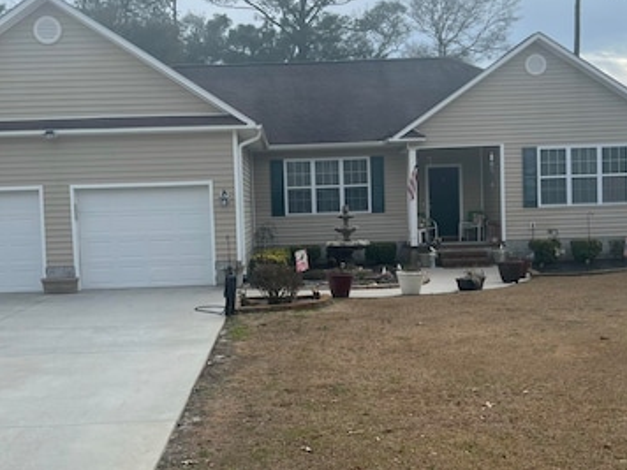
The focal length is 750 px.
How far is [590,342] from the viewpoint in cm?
854

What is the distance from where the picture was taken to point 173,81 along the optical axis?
49.9ft

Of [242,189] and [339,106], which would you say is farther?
[339,106]

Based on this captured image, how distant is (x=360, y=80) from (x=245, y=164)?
5850 mm

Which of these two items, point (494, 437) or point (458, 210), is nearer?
point (494, 437)

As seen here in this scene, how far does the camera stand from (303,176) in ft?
62.6

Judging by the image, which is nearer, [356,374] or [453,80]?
[356,374]

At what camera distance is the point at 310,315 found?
11.3 m

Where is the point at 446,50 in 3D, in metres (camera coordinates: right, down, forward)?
(7.01, -9.76, 39.71)

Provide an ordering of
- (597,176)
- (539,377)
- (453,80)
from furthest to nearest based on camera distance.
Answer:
(453,80)
(597,176)
(539,377)

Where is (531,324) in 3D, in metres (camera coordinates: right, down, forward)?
(2.87, 1.19, 9.91)

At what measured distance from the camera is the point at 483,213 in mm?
19157

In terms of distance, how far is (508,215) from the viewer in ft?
58.6

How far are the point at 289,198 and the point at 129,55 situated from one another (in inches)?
223

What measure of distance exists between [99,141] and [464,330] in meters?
8.75

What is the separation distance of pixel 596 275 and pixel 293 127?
8213 mm

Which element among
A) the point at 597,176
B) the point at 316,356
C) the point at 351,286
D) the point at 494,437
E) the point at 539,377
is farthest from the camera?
the point at 597,176

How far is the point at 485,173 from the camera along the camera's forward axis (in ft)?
65.5

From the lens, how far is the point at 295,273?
12.4 meters

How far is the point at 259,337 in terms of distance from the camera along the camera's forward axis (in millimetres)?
9640

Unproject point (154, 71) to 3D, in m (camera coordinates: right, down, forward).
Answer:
(-3.23, -3.32, 15.17)

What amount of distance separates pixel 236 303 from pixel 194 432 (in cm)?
694

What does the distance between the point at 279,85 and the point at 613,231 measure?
9966 mm
